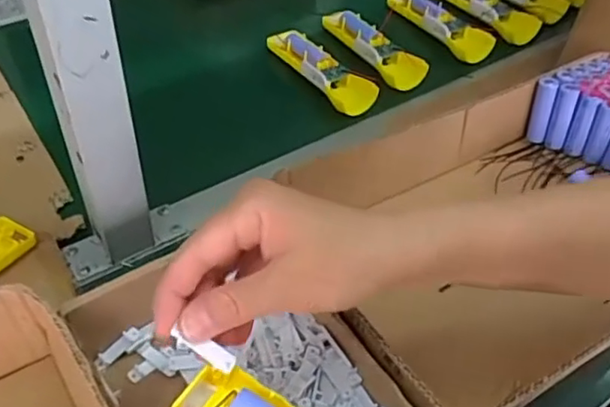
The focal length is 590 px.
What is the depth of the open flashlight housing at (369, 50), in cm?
72.3
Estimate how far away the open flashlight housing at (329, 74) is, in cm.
68.7
